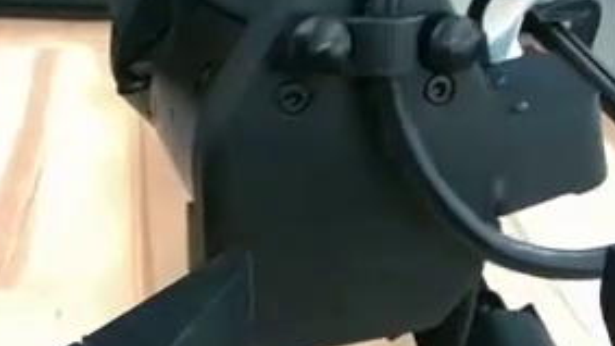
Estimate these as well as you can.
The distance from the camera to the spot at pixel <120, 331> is 8 centimeters.
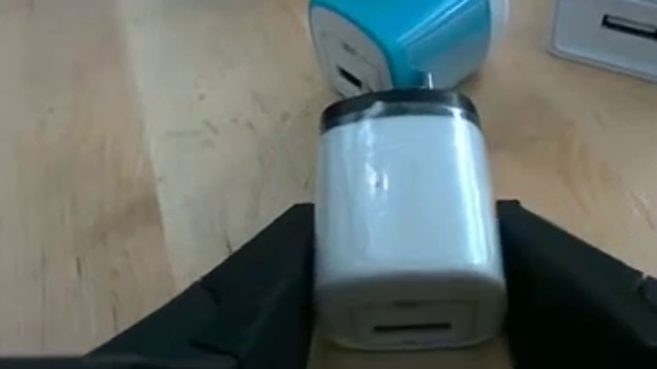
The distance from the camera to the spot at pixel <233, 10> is 17 centimeters.
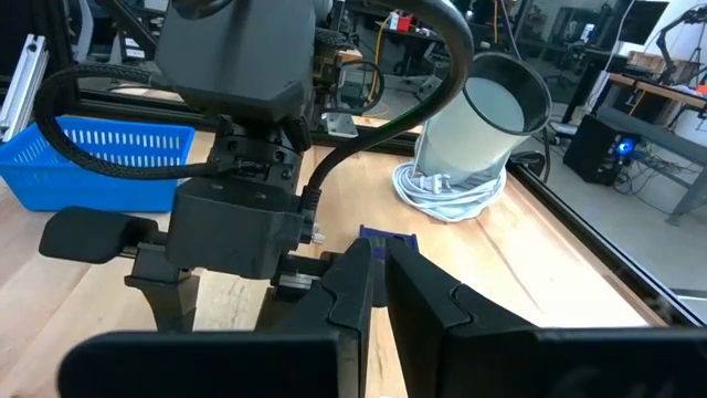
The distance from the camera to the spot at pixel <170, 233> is 15 centimeters.
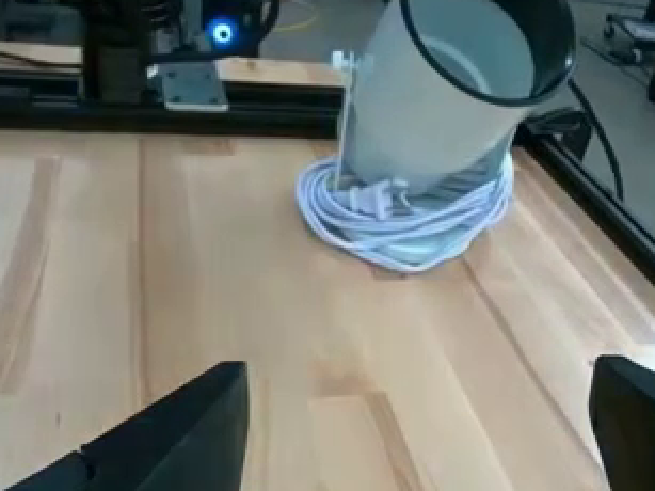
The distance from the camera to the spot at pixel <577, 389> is 38 centimeters.
